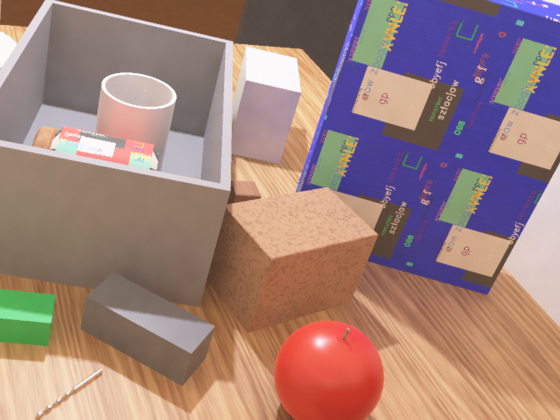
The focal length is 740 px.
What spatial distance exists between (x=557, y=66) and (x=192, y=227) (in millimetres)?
330

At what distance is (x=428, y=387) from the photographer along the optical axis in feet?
2.04

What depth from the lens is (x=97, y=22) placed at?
0.78 meters

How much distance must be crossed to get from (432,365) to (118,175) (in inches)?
12.31

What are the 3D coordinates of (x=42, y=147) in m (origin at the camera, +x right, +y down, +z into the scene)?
(-0.199, -0.053, 0.621)

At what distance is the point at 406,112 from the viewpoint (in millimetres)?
659

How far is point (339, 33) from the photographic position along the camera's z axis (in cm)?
253.5

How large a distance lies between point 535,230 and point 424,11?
0.41m

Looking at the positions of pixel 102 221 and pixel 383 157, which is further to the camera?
pixel 383 157

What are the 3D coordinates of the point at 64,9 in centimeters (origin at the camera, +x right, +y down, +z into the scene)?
(-22.5, -20.9, 77.5)

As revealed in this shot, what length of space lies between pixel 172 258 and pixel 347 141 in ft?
0.65

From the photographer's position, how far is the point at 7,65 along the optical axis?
2.084ft

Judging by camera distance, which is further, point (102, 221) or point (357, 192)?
point (357, 192)

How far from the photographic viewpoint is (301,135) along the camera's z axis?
938mm

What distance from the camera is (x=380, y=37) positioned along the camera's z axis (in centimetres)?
62.6

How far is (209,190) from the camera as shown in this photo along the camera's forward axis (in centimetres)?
56.4
